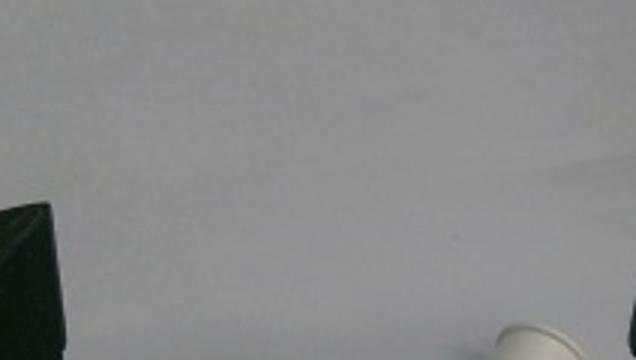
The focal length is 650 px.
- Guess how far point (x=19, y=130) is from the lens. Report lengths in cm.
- 23.9cm from the camera.
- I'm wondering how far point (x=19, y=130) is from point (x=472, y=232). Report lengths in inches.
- They're about 6.7in apart.
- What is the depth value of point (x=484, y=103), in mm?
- Roughly 293mm from the viewpoint.
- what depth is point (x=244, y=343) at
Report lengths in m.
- The depth is 0.191m.
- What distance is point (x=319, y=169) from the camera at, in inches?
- Around 9.8in.
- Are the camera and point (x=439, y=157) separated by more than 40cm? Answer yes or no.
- No.
